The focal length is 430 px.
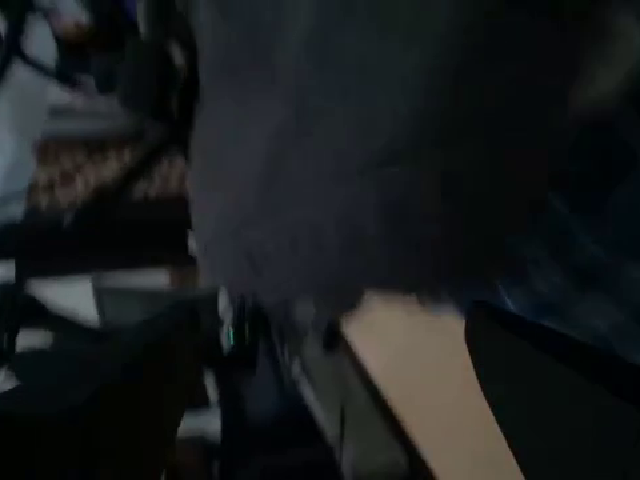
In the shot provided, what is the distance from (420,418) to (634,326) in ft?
0.567

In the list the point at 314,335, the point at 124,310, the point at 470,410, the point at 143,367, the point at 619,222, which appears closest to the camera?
the point at 143,367

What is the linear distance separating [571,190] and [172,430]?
18.7 cm

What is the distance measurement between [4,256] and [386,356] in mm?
390

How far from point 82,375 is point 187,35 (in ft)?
0.694

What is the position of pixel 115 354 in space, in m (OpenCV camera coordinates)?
(-0.035, 0.020, 0.072)

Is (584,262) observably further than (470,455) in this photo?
No

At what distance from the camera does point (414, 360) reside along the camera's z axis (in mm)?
314

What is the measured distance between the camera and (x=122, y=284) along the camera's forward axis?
1.492m

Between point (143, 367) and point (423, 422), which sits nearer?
point (143, 367)

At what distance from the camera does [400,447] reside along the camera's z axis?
0.337 meters

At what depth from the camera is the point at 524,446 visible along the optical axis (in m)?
0.086

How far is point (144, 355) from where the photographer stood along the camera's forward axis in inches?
2.92

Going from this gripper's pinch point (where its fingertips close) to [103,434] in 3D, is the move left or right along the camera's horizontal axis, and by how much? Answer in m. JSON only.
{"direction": "left", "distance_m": 0.036}

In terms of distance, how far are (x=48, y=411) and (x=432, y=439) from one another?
0.298m

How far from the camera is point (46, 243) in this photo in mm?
436

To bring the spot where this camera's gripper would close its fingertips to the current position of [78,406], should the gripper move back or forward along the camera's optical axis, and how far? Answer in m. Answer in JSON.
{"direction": "back", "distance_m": 0.054}

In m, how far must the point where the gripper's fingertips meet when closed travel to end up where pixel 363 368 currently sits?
0.288

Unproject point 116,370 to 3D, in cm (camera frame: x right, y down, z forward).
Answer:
(-3.2, 2.1, 6.6)

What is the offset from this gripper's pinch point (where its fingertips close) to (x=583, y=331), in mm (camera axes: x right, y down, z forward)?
(113, 22, 88)

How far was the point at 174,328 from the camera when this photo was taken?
0.284 ft

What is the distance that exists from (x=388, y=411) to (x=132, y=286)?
135.2cm

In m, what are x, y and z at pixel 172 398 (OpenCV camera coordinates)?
(-0.030, 0.033, 0.087)

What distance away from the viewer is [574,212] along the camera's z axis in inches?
7.67

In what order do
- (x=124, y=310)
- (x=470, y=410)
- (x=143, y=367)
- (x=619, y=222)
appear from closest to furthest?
(x=143, y=367) → (x=619, y=222) → (x=470, y=410) → (x=124, y=310)

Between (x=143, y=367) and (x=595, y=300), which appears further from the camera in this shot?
(x=595, y=300)

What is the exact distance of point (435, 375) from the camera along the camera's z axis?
294 mm
